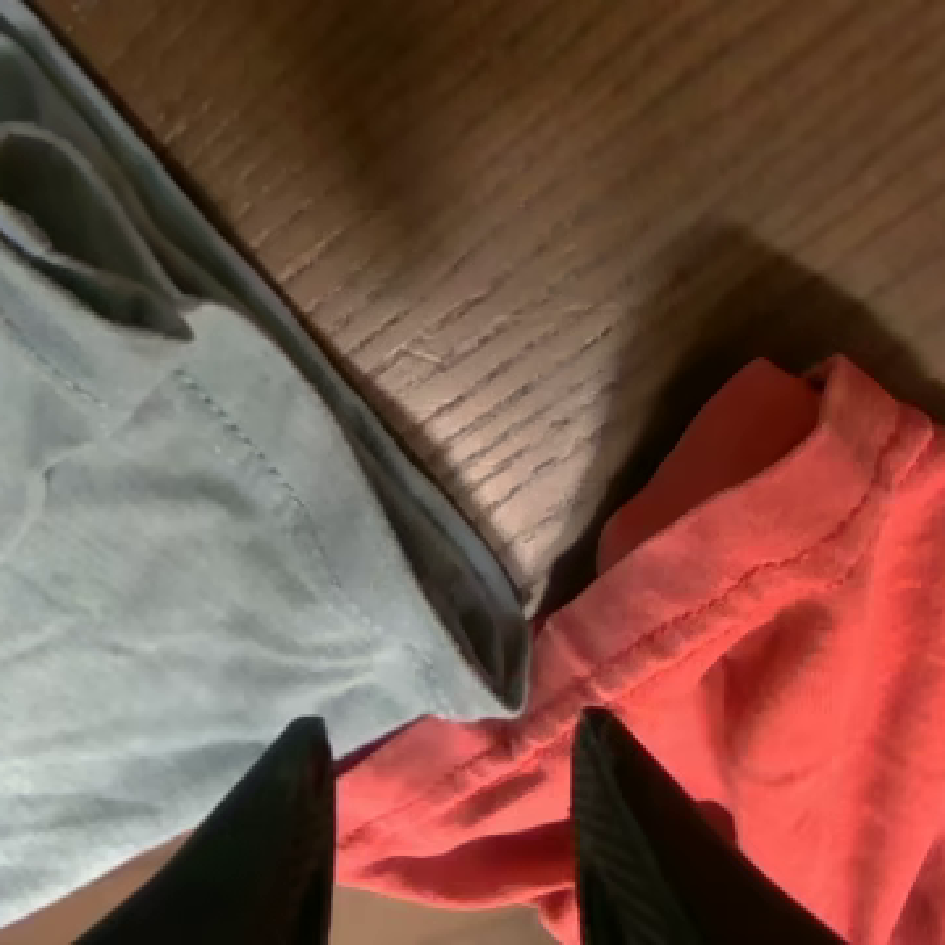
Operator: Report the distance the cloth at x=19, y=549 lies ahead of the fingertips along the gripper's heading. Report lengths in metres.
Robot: 0.068
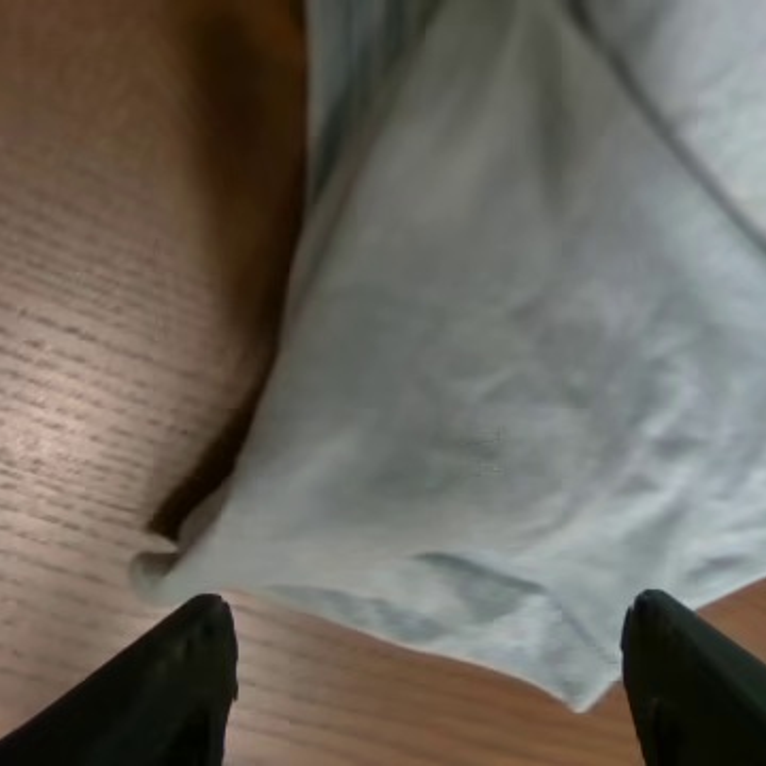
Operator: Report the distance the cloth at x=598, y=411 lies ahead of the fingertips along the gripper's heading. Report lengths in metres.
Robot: 0.102
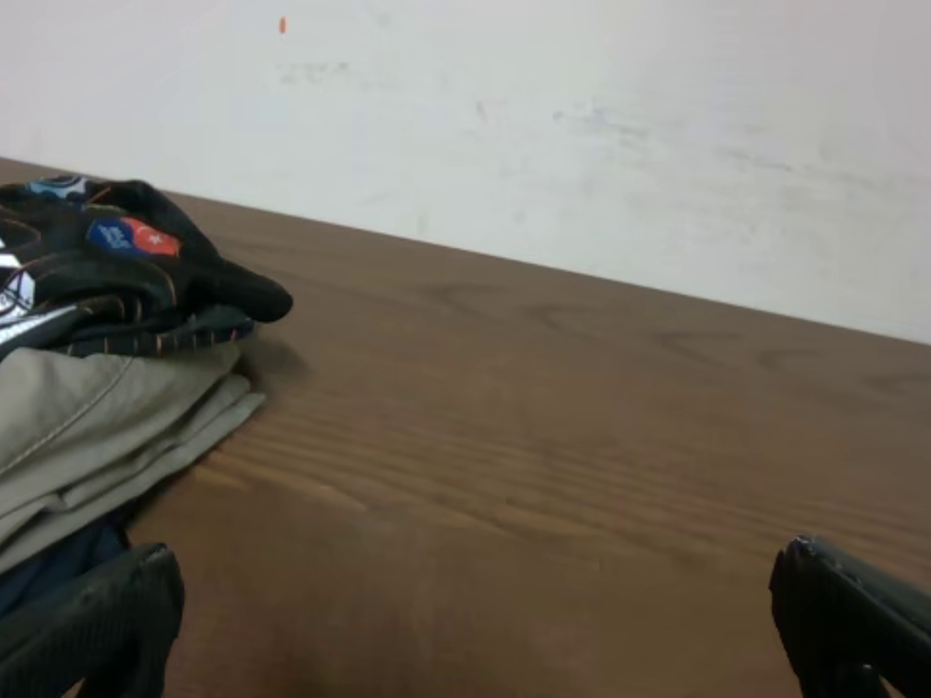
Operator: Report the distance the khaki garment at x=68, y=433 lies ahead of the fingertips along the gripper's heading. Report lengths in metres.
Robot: 0.128
